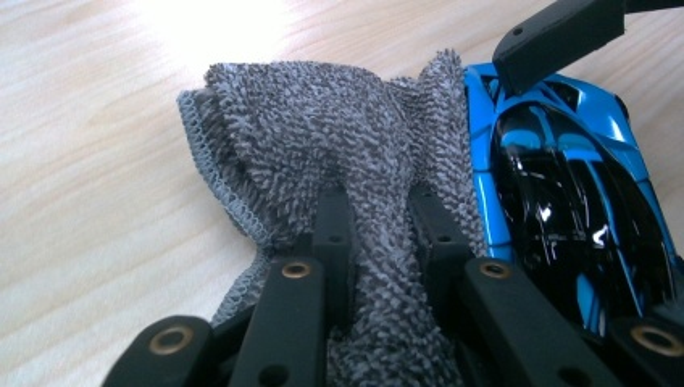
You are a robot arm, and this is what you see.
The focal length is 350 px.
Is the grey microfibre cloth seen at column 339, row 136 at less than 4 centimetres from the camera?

No.

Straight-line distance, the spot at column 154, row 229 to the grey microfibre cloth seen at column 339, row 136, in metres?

Approximately 0.075 metres.

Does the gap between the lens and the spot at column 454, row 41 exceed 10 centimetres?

Yes.

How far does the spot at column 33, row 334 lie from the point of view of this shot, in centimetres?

Approximately 9.9 centimetres.

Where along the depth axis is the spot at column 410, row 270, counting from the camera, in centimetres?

Approximately 7.3 centimetres.

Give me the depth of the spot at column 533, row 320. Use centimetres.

Approximately 5.3 centimetres.

